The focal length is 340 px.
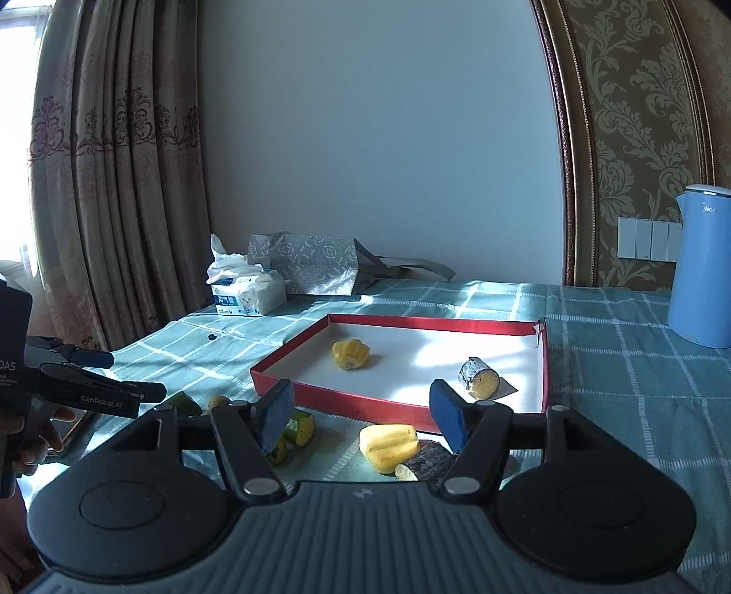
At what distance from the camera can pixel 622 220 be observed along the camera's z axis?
560mm

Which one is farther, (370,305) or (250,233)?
(250,233)

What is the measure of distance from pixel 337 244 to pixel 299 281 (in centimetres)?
11.9

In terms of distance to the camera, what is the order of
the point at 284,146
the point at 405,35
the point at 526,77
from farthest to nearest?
1. the point at 284,146
2. the point at 405,35
3. the point at 526,77

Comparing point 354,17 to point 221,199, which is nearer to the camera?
point 354,17

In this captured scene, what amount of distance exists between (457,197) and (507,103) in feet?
0.91

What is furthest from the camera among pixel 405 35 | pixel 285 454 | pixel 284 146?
pixel 284 146

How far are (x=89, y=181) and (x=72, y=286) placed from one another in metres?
0.32

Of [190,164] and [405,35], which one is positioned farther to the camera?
[190,164]

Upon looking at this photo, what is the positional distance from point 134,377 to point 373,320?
38.6 centimetres

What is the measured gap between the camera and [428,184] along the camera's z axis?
83.5cm

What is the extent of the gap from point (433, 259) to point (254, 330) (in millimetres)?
519

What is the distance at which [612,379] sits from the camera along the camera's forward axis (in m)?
0.31

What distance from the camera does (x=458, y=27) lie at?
62.7cm

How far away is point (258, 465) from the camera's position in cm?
6.2

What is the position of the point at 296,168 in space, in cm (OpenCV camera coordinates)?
(-21.1, -43.0, 101.4)

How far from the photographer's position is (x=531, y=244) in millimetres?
752

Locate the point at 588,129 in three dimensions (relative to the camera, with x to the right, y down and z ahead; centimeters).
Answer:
(47.2, -36.5, 53.2)

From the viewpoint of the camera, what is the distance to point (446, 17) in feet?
2.06

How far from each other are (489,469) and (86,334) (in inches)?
44.88

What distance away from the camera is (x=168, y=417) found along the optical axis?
76mm

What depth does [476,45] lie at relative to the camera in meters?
0.63

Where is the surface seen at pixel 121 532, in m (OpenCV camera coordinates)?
(-0.040, 0.037, 0.036)
